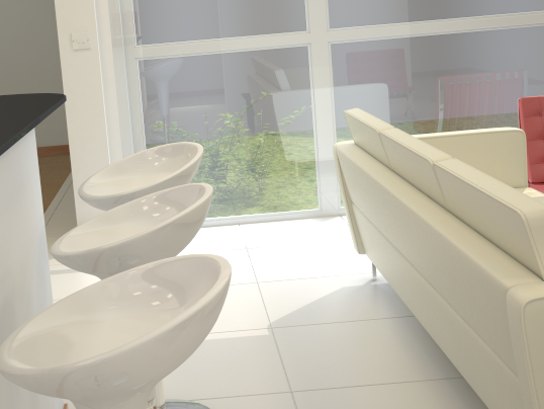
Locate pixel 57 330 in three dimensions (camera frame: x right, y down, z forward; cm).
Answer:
(-41, 24, 171)

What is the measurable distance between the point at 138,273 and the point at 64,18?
4172mm

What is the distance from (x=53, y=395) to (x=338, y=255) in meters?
3.88

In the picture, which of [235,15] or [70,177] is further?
[70,177]

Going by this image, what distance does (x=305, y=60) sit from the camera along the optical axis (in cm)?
602

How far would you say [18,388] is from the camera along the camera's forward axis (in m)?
2.49

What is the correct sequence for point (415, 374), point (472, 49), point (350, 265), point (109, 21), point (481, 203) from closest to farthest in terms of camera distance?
point (481, 203) < point (415, 374) < point (350, 265) < point (109, 21) < point (472, 49)

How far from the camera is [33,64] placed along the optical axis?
9735 millimetres

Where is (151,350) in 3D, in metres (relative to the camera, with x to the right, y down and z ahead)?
(-0.19, 0.23, 1.44)

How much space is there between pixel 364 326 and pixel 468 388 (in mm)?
757

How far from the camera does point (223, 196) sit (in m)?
6.16

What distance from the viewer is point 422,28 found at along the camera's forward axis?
6051 mm

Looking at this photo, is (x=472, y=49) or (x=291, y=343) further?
(x=472, y=49)

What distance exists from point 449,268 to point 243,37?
341 centimetres

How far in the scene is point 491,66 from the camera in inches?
243

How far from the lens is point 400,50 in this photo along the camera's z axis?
6.08 m

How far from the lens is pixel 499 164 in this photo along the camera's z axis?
186 inches

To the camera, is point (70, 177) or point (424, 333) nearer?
point (424, 333)

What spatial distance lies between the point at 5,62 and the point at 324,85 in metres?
4.98

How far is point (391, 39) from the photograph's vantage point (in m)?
6.05

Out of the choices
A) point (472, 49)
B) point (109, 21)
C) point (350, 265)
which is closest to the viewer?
point (350, 265)

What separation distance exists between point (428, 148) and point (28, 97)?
4.78ft

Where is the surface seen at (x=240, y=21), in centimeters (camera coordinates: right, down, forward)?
(-21, -122, 592)
